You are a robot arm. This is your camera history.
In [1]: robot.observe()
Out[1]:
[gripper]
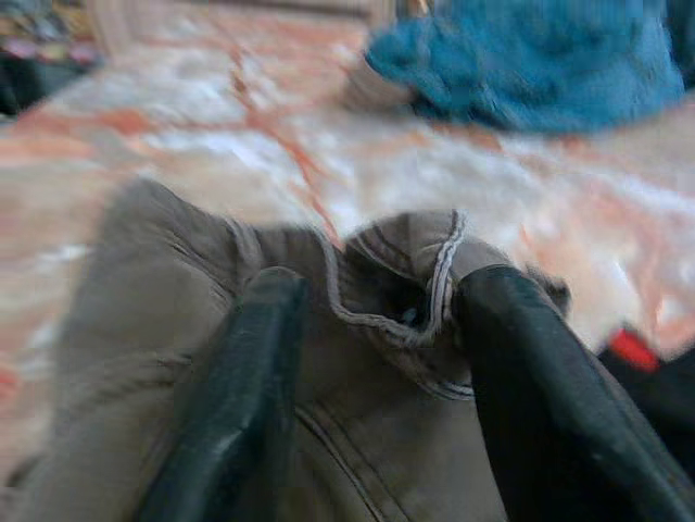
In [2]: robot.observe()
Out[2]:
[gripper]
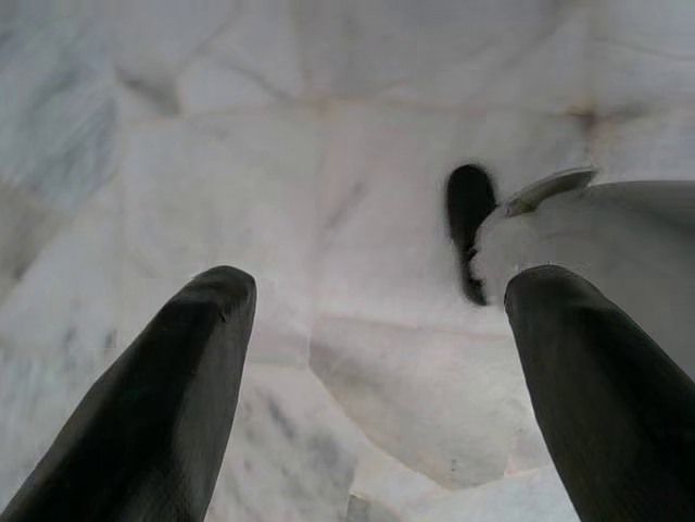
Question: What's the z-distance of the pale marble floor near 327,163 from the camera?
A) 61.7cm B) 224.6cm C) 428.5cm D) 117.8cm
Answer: A

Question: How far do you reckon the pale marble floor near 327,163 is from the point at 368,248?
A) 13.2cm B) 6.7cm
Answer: A

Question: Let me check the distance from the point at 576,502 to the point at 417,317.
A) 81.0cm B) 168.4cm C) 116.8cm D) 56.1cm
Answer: D

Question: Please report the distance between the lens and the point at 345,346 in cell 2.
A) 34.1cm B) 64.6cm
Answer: B

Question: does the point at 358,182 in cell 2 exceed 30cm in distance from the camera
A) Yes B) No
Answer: A

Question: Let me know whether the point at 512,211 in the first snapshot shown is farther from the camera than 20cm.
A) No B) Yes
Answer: B

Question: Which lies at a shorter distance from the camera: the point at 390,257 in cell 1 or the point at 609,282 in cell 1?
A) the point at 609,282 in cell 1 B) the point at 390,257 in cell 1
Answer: B

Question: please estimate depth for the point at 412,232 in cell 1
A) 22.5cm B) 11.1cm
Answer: B

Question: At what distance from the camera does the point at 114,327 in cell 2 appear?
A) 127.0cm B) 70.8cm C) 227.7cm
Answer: B

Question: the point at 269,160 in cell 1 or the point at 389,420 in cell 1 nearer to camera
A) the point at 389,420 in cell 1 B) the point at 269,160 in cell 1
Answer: A

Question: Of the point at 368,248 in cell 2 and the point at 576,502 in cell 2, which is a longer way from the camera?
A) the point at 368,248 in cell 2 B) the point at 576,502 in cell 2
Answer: A

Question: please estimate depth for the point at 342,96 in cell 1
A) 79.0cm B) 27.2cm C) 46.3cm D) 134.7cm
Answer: C

